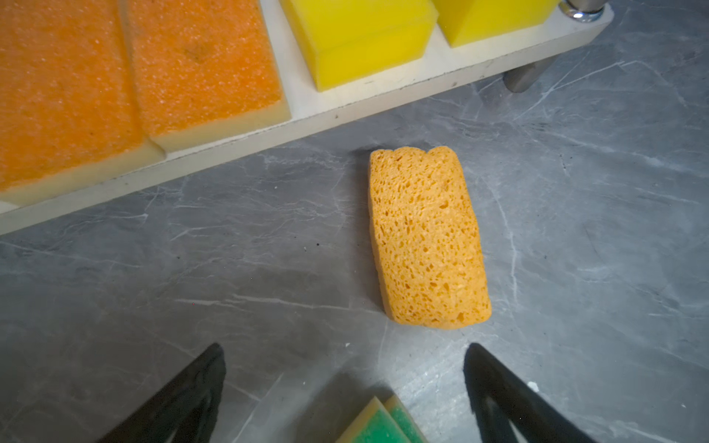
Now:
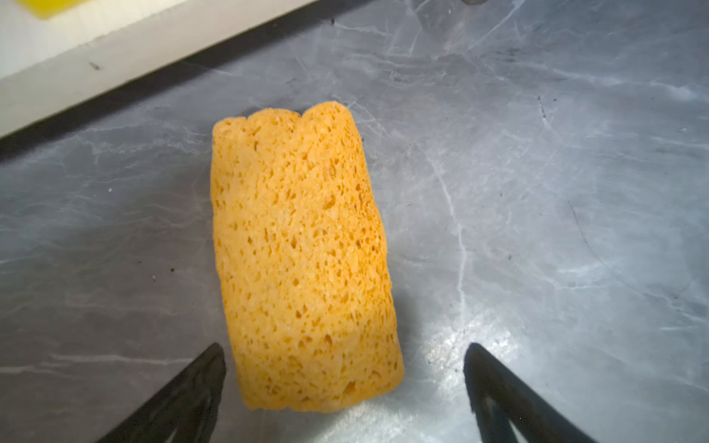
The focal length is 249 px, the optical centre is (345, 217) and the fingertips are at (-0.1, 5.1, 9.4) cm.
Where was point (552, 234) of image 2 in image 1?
[573, 245]
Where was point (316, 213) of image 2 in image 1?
[436, 210]
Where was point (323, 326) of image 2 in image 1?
[443, 278]
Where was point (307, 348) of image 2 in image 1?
[433, 290]
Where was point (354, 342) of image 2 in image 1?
[462, 289]
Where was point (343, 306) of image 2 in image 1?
[454, 267]
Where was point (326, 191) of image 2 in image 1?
[442, 197]
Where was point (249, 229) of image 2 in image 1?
[395, 216]
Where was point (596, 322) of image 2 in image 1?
[605, 306]
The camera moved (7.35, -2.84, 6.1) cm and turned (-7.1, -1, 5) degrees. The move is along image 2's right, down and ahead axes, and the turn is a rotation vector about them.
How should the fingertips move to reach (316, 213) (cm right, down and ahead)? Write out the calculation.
Same point in image 1: (436, 210)
Lens distortion: small
With the camera's turn undone = (436, 210) rotated by (7.1, 1, -5) degrees = (440, 170)
Parallax in x = 440 − 316 = 124 px
Pixels from centre = 440 − 345 = 95 px
Depth = (focal length × move right − pixels from centre × move ahead) / parallax = (249 × 7.35 − 95 × 6.1) / 124 = (1830.15 − 579.5) / 124 = 1250.65 / 124 = 10.1 cm
Right of the camera = (x − centre x) × depth / focal length = (316 − 345) × 10.1 / 249 = -1.2 cm
Down from the camera = (y − centre y) × depth / focal length = (213 − 217) × 10.1 / 249 = -0.2 cm
From the fingertips = (right, down, depth) − fingertips = (-1.2, -0.2, 10.1) − (-0.1, 5.1, 9.4) = (-1.1, -5.3, 0.7) cm
If I closed now, would that point be between the fingertips? no
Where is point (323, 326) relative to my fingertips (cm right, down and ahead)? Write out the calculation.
Same point in image 1: (443, 278)
Lens distortion: small
With the camera's turn undone = (443, 278) rotated by (7.1, 1, -5) degrees = (450, 238)
Parallax in x = 450 − 323 = 127 px
Pixels from centre = 450 − 345 = 105 px
Depth = (focal length × move right − pixels from centre × move ahead) / parallax = (249 × 7.35 − 105 × 6.1) / 127 = (1830.15 − 640.5) / 127 = 1189.65 / 127 = 9.4 cm
Right of the camera ≈ -0.8 cm
Down from the camera ≈ 3.9 cm
From the fingertips = (right, down, depth) − fingertips = (-0.8, 3.9, 9.4) − (-0.1, 5.1, 9.4) = (-0.7, -1.2, 0.0) cm
If I closed now, would that point be between the fingertips? maybe
